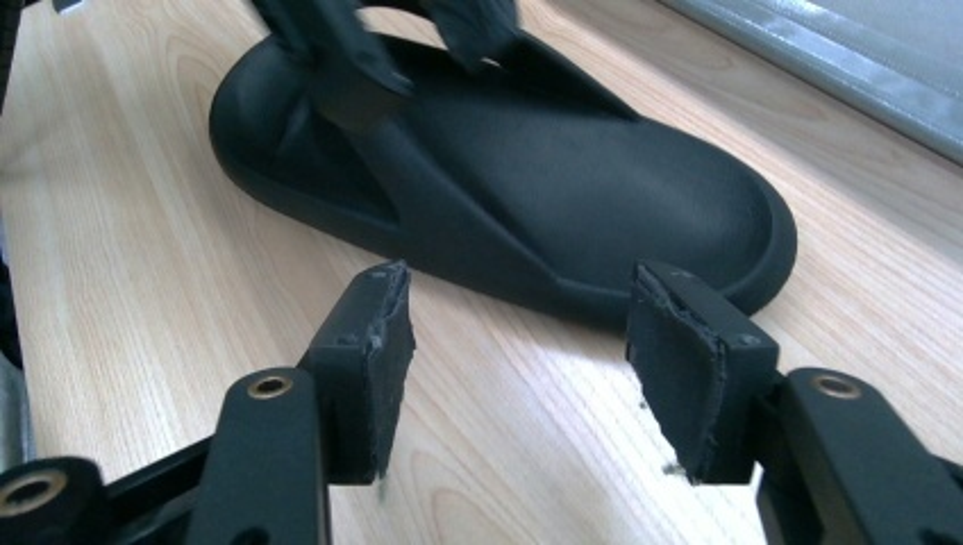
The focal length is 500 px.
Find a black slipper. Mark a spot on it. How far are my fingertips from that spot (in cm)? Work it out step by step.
Where the fingertips would meet: at (519, 301), depth ≈ 11.2 cm
Black slipper: at (568, 171), depth ≈ 18.9 cm
Ahead = object depth - fingertip depth = 18.9 - 11.2 = 7.7 cm
Right of the fingertips ≈ 2.5 cm
Down from the fingertips ≈ -4.5 cm
Distance = sqrt(ahead^2 + right^2 + down^2) = sqrt(7.7^2 + 2.5^2 + (-4.5)^2) = 9.3 cm
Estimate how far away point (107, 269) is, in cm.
24.0
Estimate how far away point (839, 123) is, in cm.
21.4
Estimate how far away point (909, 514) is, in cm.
4.8
